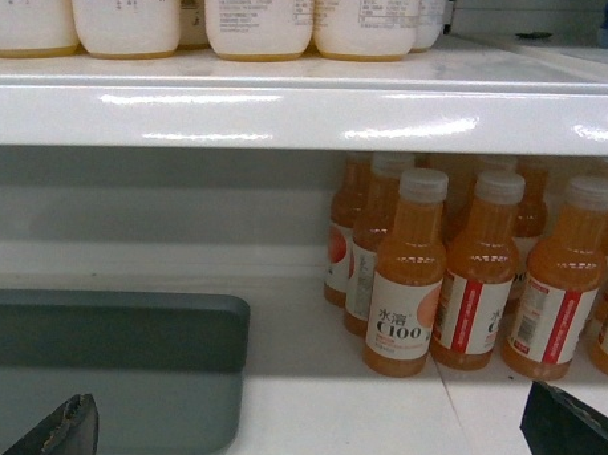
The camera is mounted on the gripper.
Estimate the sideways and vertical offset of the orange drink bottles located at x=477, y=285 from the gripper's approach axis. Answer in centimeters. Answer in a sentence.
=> In the gripper's frame, pointing the fingers straight at the orange drink bottles located at x=477, y=285 calls for a shift of 17.9 centimetres right and 17.0 centimetres down.
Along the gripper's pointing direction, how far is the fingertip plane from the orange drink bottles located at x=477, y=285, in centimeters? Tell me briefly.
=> 34.4 centimetres from the fingertips.
